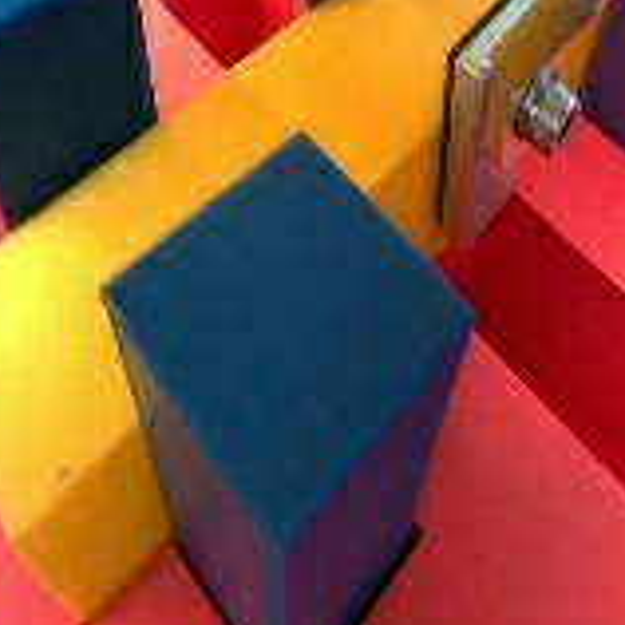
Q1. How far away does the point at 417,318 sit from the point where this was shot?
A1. 70 mm.

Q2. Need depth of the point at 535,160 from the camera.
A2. 158 mm.

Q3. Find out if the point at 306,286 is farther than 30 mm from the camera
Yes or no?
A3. Yes.

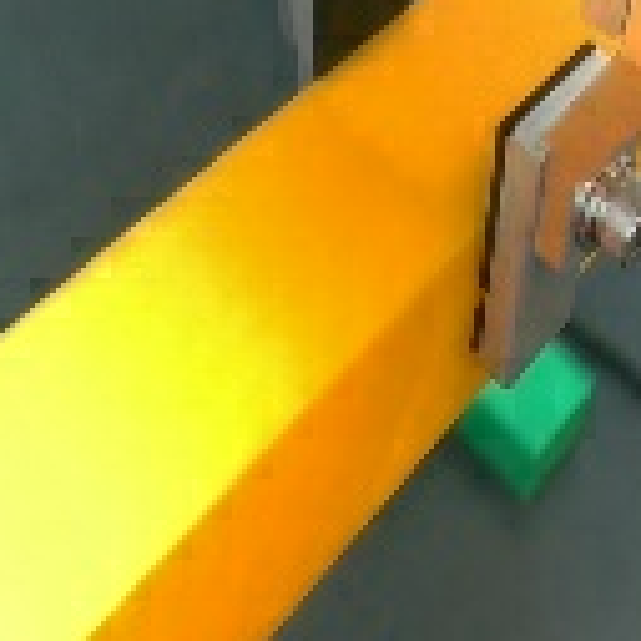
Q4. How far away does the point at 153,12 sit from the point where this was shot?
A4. 427 mm.

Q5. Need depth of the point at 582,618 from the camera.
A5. 342 mm.

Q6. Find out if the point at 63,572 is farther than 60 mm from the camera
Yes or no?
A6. Yes.

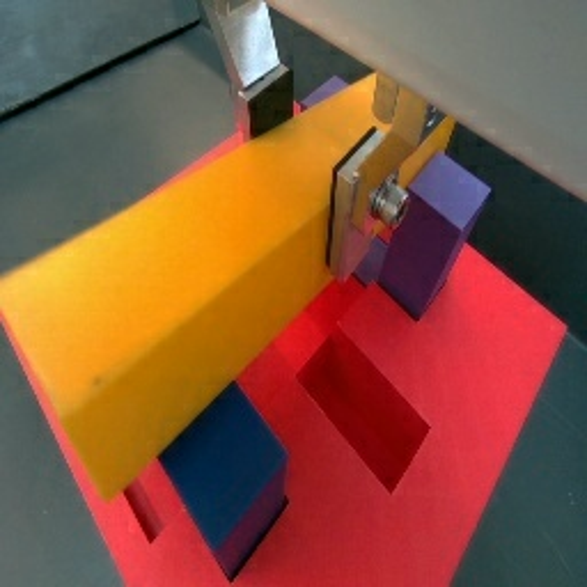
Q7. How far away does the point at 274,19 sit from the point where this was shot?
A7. 363 mm.

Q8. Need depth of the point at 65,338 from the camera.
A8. 78 mm.

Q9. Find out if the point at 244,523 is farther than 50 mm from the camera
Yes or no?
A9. Yes.

